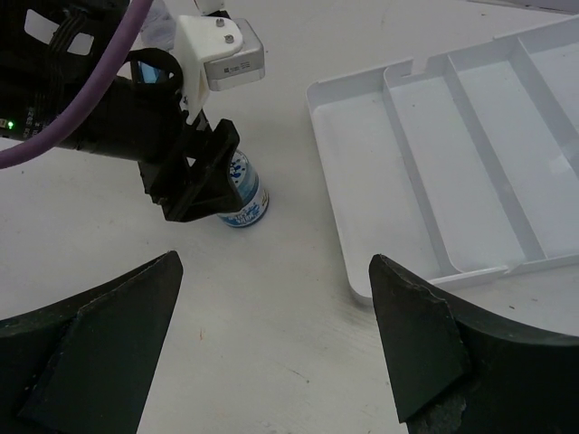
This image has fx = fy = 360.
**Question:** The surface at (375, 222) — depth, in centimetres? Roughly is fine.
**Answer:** Around 38cm.

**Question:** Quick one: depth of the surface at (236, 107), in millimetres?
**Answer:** Around 496mm.

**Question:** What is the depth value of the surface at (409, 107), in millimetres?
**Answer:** Around 435mm.

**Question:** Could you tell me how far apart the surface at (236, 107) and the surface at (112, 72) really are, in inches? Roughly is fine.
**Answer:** Around 13in.

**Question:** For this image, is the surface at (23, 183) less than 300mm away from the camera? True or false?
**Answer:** False.

